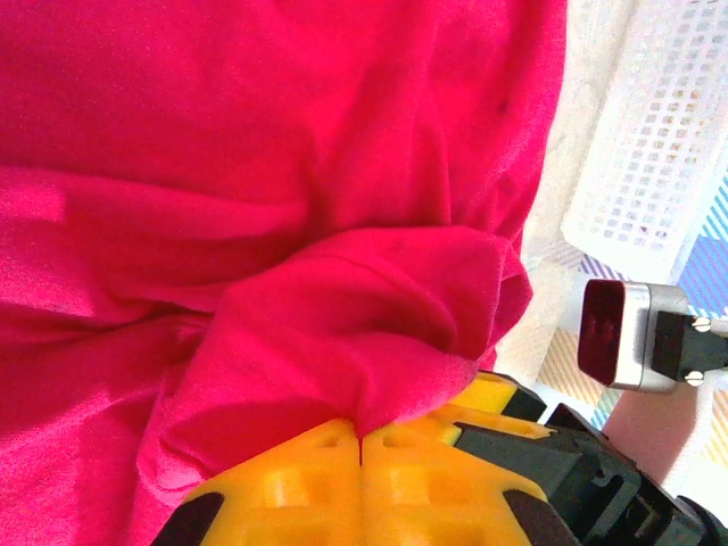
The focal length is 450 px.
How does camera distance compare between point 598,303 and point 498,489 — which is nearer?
point 498,489

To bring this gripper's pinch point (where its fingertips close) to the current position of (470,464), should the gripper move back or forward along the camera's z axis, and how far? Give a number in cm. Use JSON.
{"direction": "back", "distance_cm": 2.2}

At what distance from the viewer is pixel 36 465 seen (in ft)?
0.415

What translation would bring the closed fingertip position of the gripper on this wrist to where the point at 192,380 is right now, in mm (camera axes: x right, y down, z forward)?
(-48, -5, 34)

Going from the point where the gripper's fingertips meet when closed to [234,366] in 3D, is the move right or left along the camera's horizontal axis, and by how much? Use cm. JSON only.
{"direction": "left", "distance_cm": 3.5}

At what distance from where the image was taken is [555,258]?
1.590 ft

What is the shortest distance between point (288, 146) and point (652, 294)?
138mm

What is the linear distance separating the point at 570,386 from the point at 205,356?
636mm

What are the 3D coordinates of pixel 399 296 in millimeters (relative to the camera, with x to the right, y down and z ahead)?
(14, 7, 144)

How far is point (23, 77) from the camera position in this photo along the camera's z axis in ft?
0.303

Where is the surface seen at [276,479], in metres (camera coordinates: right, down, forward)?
(-0.013, 0.032, 0.070)

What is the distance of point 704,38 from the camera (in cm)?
35.5

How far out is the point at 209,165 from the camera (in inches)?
5.12

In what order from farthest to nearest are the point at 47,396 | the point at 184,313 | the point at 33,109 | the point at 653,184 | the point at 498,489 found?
the point at 653,184 > the point at 184,313 > the point at 47,396 > the point at 33,109 > the point at 498,489

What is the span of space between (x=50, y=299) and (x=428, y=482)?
0.100 meters

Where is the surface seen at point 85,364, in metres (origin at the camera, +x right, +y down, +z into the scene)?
(-0.076, 0.025, 0.124)

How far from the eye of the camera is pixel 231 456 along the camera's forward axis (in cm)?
12.6

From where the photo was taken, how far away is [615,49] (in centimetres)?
40.5

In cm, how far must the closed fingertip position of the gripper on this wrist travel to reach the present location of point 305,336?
4.3

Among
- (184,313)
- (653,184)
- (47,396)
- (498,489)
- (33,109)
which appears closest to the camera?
(498,489)

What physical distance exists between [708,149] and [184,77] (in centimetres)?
39.7

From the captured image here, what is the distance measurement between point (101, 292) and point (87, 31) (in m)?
0.063

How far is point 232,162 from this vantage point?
13.5 cm

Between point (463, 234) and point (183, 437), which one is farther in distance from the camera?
point (463, 234)

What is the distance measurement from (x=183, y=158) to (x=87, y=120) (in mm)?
25

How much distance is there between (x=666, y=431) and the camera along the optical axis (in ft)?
0.525
